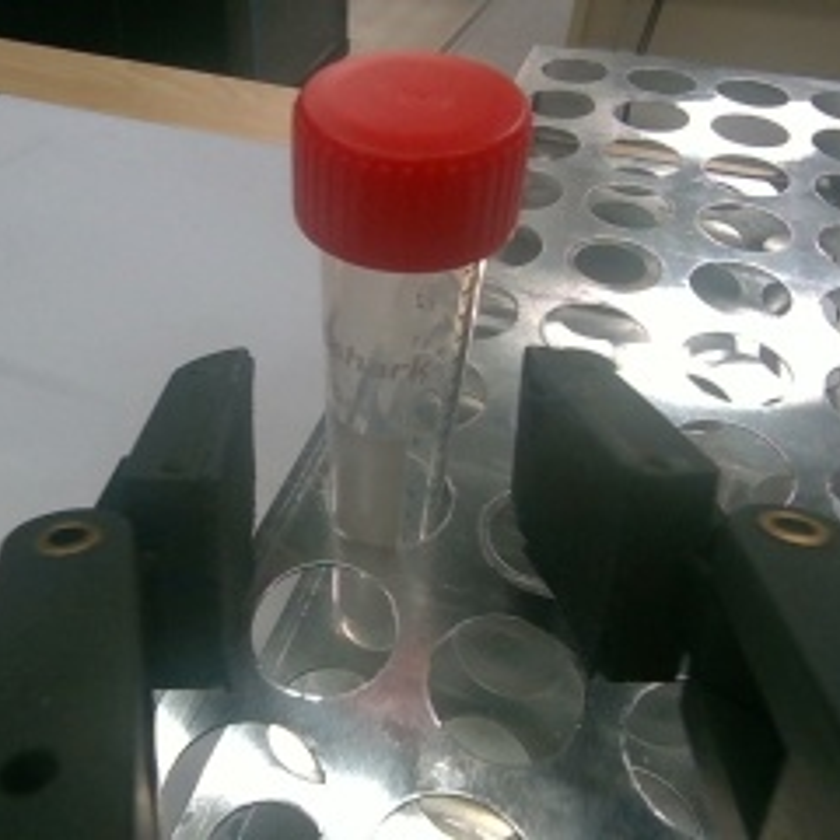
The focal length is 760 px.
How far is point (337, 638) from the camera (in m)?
0.097
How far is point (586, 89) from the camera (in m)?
0.209
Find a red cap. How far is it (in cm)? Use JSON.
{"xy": [411, 120], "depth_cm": 6.3}
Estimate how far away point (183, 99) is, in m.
0.418
